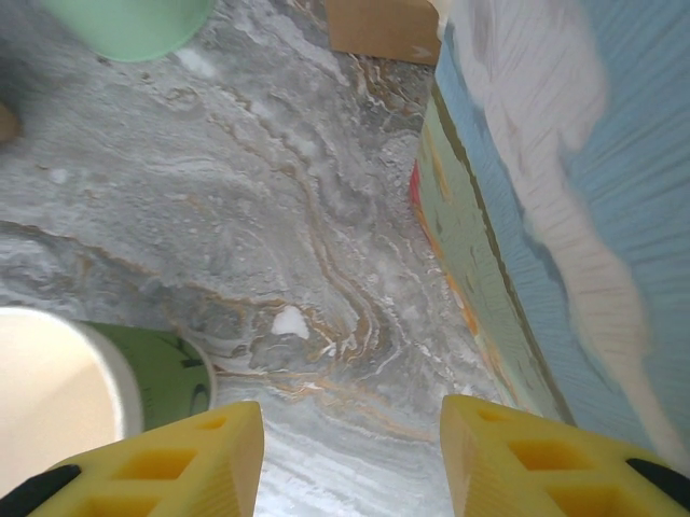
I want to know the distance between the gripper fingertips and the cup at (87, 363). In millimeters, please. roughly 99 millimeters
